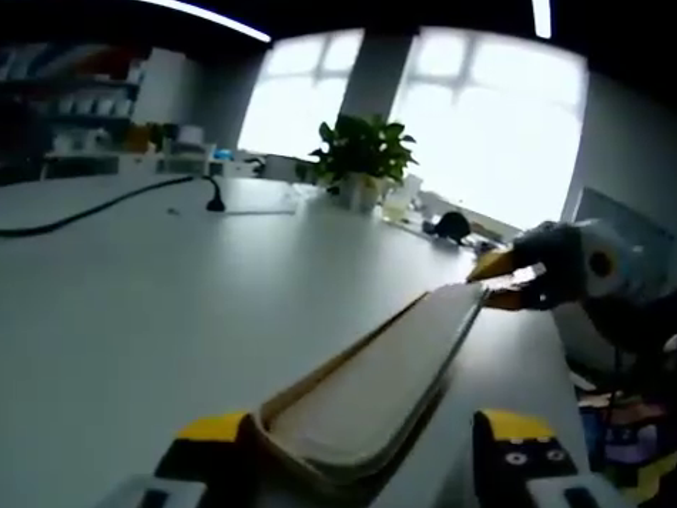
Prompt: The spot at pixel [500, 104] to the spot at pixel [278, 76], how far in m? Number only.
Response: 2.87

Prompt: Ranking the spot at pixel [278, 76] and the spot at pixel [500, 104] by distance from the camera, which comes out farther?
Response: spot at pixel [278, 76]

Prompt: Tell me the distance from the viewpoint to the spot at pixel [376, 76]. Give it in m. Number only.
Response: 2.73

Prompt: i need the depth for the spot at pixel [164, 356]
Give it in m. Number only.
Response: 0.14

